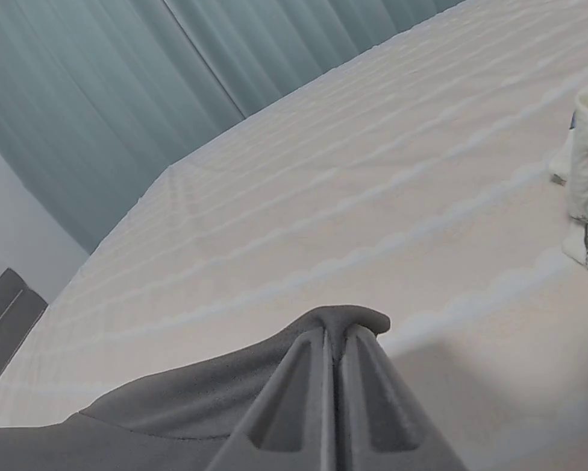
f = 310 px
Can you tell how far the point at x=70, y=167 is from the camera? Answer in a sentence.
It's about 175.5 cm away.
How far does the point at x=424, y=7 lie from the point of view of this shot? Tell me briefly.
Close to 101.1 cm.
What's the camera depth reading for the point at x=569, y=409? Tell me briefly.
Looks like 9.7 cm.
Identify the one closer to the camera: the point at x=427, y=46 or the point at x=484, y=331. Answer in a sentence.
The point at x=484, y=331 is in front.
